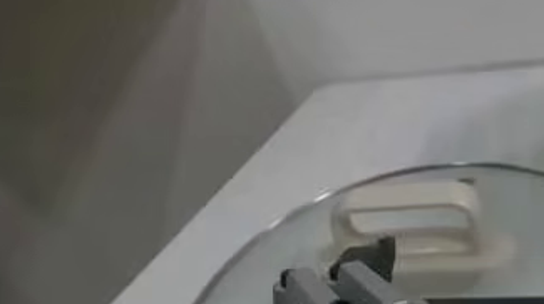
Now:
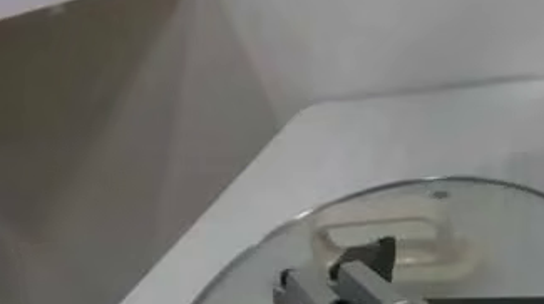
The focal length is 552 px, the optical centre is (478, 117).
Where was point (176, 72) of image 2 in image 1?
[189, 48]
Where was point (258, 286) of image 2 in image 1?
[273, 271]
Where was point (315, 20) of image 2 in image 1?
out of view
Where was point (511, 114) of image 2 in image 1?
[535, 99]
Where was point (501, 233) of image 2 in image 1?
[530, 223]
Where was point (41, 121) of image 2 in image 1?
[51, 95]
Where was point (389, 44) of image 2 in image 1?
[409, 24]
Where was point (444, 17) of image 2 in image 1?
out of view
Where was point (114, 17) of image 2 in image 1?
out of view
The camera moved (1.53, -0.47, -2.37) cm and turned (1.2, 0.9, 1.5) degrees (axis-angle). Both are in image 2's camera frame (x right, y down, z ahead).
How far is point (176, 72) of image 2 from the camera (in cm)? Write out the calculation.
In image 1: (189, 48)
Lens distortion: small
Corrected for the turn = (189, 48) rotated by (-1.2, -0.9, -1.5) degrees = (177, 67)
Parallax in y = 67 - 72 = -5 px, too small to triangulate
Depth ≈ 72.4 cm
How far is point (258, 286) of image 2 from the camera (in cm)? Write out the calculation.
In image 1: (273, 271)
Lens distortion: small
Corrected for the turn = (273, 271) rotated by (-1.2, -0.9, -1.5) degrees = (266, 290)
Parallax in x = 266 - 258 = 8 px, too small to triangulate
Depth ≈ 38.7 cm
